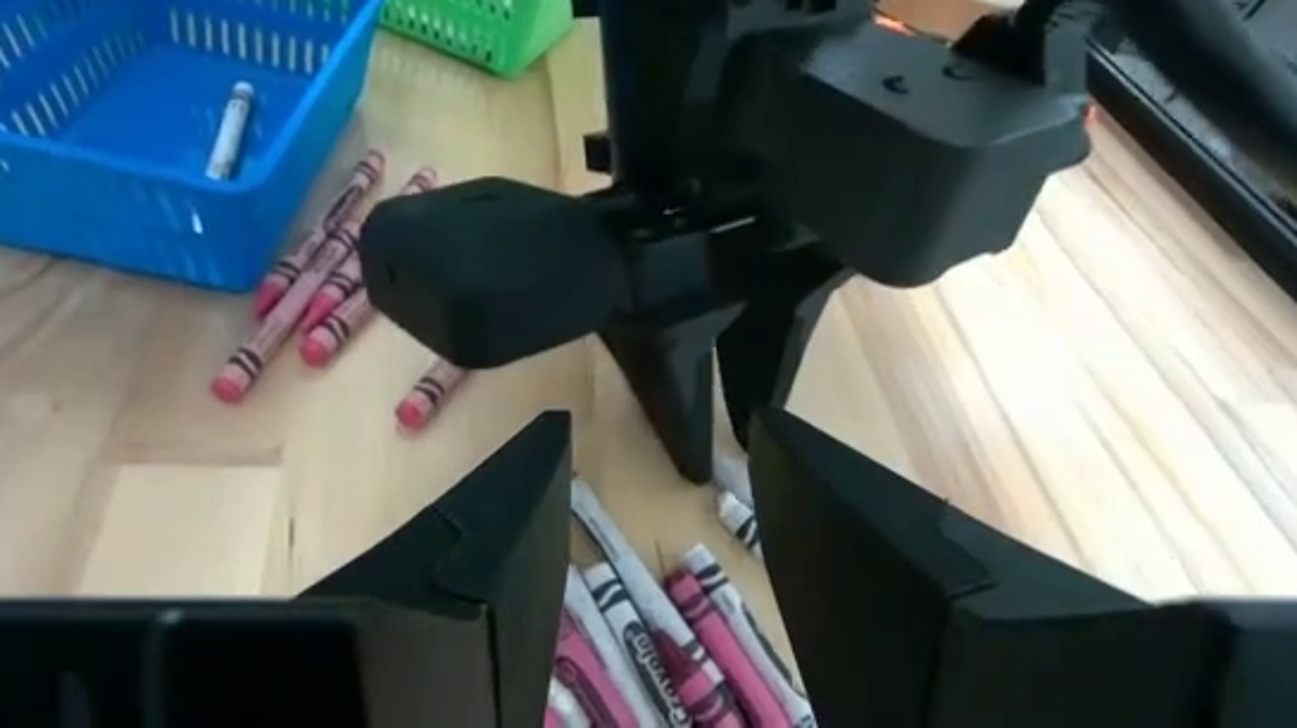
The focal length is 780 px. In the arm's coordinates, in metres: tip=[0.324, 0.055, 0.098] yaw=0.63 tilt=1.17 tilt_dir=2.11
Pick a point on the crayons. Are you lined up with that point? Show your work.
Crayons: at (648, 605)
Spot straight below the gripper: (545, 709)
Error right in the picture ≈ 0.025 m
Error up in the picture ≈ 0.025 m
Picture right, in the arm's axes = (cos(yaw), sin(yaw)) = (cos(0.63), sin(0.63)) = (0.808, 0.589)
Picture up, in the arm's axes = (-sin(yaw), cos(yaw)) = (-0.589, 0.808)
Move = error right × picture right + error up × picture up = 0.025 × (0.808, 0.589) + 0.025 × (-0.589, 0.808) = (0.005, 0.035) m
Target = tip + move = (0.324, 0.055) + (0.005, 0.035) = (0.329, 0.090) m
Length of the move = √(0.005² + 0.035²) = 0.035 m
Lined up (within 0.02 m)? 0.035 ≥ 0.02, so no
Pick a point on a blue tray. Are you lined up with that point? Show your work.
Blue tray: at (105, 89)
Spot straight below the gripper: (545, 709)
Error right in the picture ≈ -0.186 m
Error up in the picture ≈ 0.207 m
Picture right, in the arm's axes = (cos(yaw), sin(yaw)) = (cos(0.63), sin(0.63)) = (0.808, 0.589)
Picture up, in the arm's axes = (-sin(yaw), cos(yaw)) = (-0.589, 0.808)
Move = error right × picture right + error up × picture up = -0.186 × (0.808, 0.589) + 0.207 × (-0.589, 0.808) = (-0.272, 0.058) m
Target = tip + move = (0.324, 0.055) + (-0.272, 0.058) = (0.052, 0.113) m
Length of the move = √((-0.272)² + 0.058²) = 0.278 m
Lined up (within 0.02 m)? 0.278 ≥ 0.02, so no
